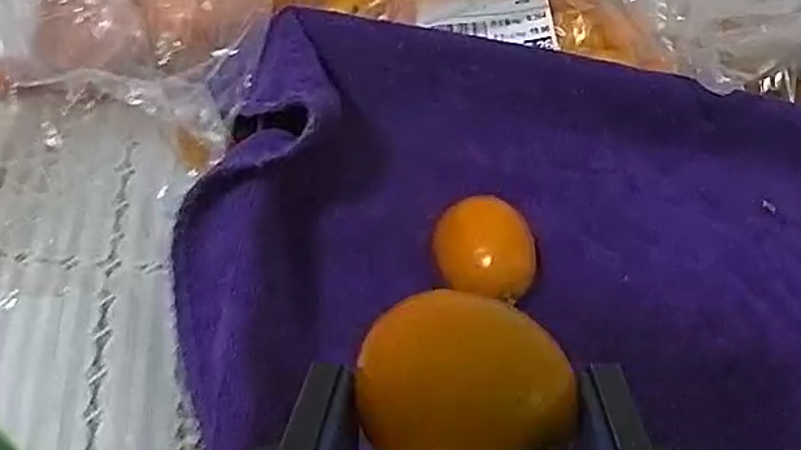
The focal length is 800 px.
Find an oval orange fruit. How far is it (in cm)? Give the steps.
Pixel: (479, 240)
Edges: (433, 233), (535, 257)
Size in the image = √((535 − 433)² + (257 − 233)²) = 105 px
Real size ≈ 3.2 cm
Distance from the camera = focal length × real size / size in the image = 800 × 3.2 / 105 = 24.4 cm
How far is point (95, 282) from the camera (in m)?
0.224
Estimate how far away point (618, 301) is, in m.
0.273
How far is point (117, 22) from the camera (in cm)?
25.1
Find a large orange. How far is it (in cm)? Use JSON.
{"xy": [465, 397], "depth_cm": 10.8}
